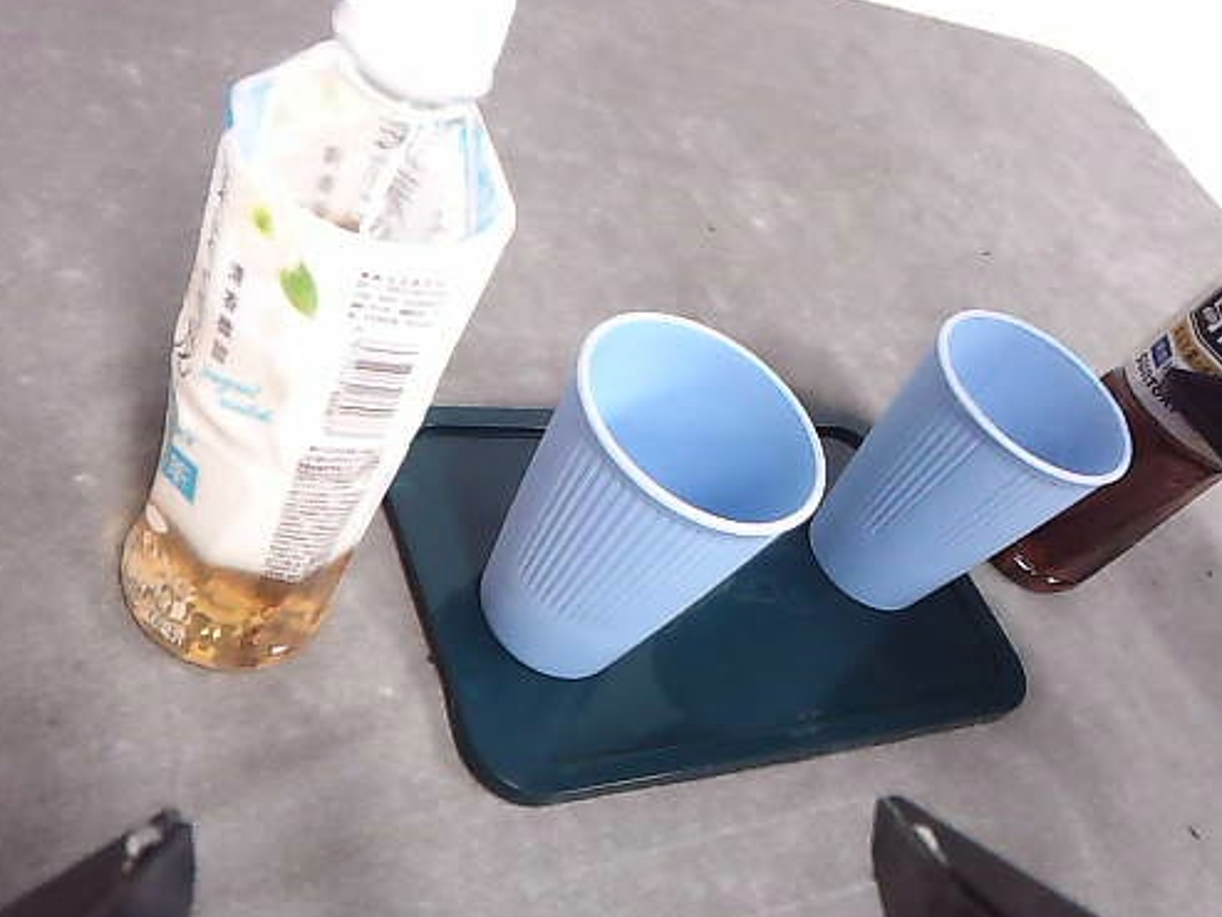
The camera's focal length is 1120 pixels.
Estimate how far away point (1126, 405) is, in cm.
48.8
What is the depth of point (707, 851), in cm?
39.4
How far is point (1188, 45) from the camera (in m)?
1.03
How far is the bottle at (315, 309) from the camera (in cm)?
25.3
